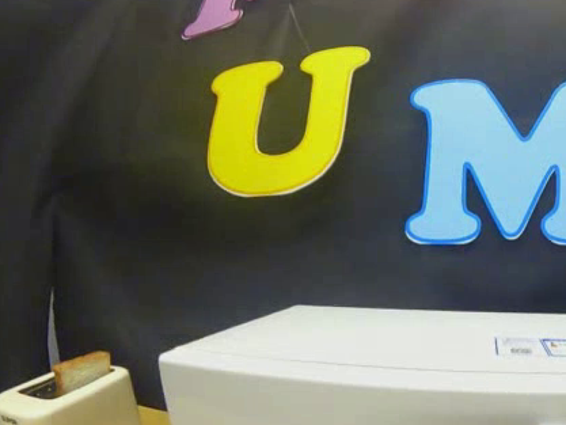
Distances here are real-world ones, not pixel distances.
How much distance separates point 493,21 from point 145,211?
0.73 meters

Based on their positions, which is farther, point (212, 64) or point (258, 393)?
point (212, 64)

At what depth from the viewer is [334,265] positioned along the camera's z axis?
0.68 metres

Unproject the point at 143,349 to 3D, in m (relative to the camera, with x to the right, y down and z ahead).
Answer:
(-0.305, 0.284, 0.845)

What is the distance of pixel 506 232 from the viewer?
558 millimetres

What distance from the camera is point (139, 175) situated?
89.5 cm

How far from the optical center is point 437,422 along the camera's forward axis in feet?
0.76

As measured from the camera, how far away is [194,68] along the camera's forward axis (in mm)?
914

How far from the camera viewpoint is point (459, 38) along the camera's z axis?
66.5 centimetres

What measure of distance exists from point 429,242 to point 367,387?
397 mm

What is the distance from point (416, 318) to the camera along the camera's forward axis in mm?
461

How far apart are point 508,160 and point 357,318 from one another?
33.8cm

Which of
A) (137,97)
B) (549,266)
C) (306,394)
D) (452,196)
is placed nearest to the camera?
(306,394)

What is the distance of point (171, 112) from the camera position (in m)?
0.90

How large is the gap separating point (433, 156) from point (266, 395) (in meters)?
0.48

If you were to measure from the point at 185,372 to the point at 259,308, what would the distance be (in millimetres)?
415

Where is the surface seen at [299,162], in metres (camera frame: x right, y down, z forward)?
(0.022, -0.093, 0.733)

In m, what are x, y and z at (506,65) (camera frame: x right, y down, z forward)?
(0.317, -0.285, 0.613)

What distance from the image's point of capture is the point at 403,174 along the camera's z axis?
0.65 metres

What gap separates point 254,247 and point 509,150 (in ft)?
1.43

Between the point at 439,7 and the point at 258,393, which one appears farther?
the point at 439,7

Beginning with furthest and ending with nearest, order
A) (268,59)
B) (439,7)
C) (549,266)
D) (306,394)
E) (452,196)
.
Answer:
(268,59)
(439,7)
(452,196)
(549,266)
(306,394)
